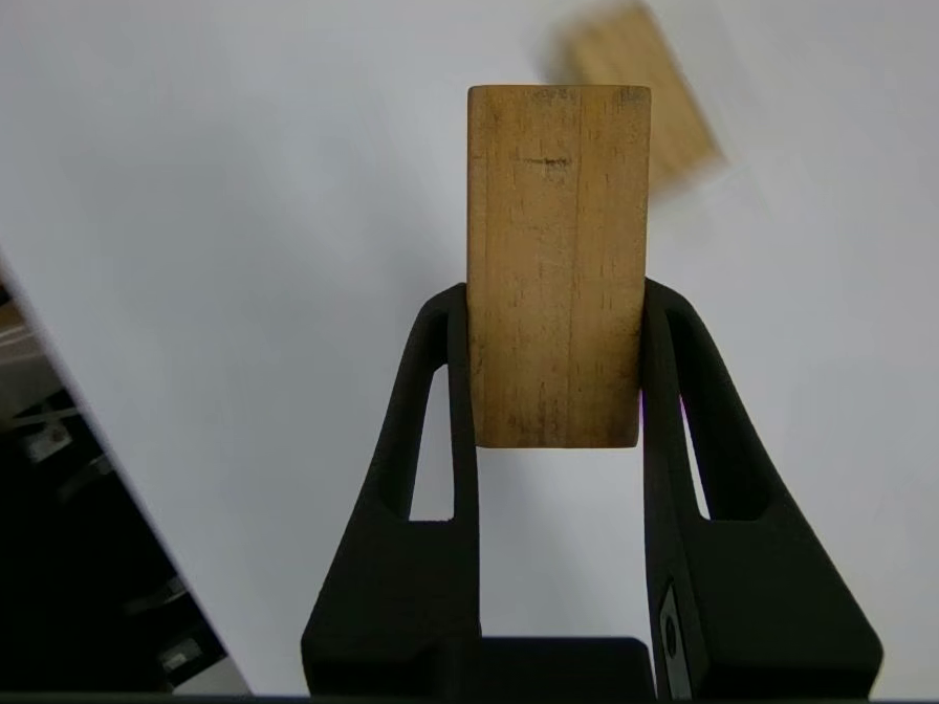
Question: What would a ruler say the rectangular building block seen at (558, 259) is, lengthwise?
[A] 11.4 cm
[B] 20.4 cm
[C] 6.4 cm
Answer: [C]

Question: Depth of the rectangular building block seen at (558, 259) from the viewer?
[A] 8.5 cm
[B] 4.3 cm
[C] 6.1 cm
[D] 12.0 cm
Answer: [D]

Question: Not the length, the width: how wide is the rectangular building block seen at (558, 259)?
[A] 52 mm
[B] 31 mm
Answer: [B]

